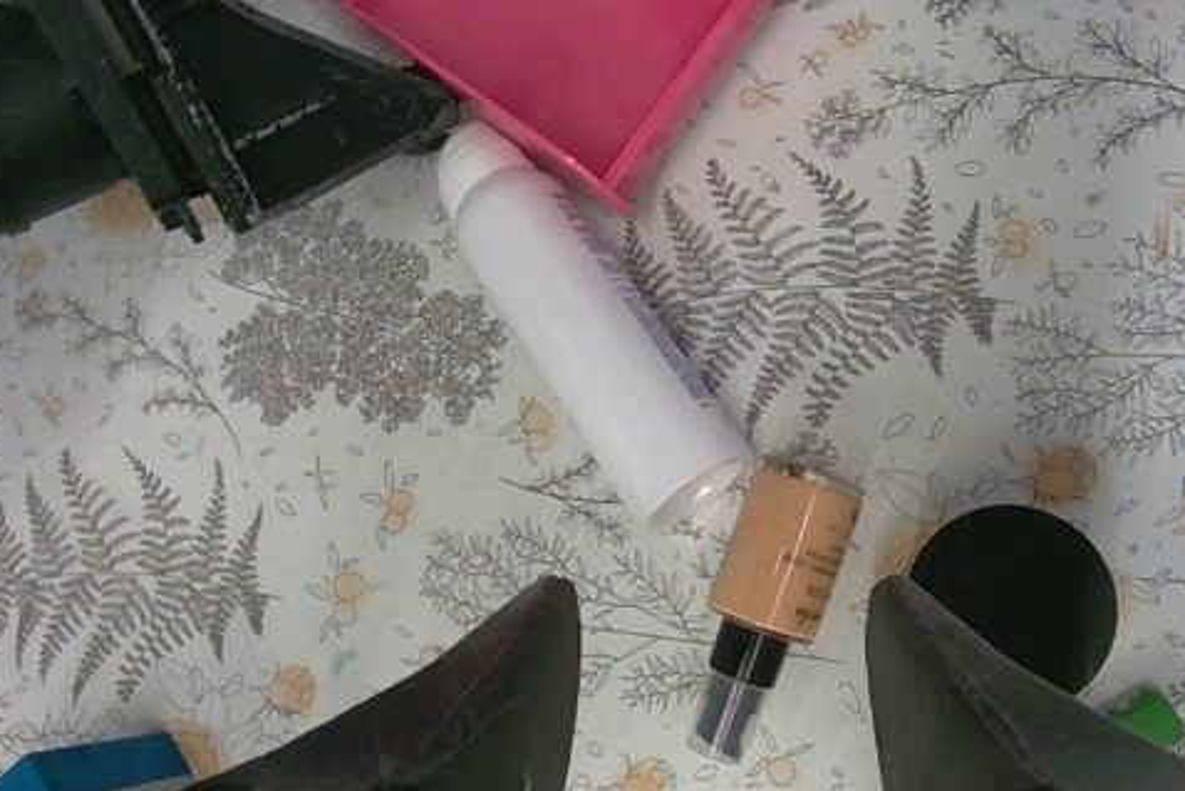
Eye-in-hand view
Determine the length of the white tube. Roughly is fine.
Best guess, 6 in.
The white tube less wide than 0.94 in? (yes/no)
no
Estimate the camera's range to the white tube. Roughly is fine.
Roughly 14 in from the viewpoint.
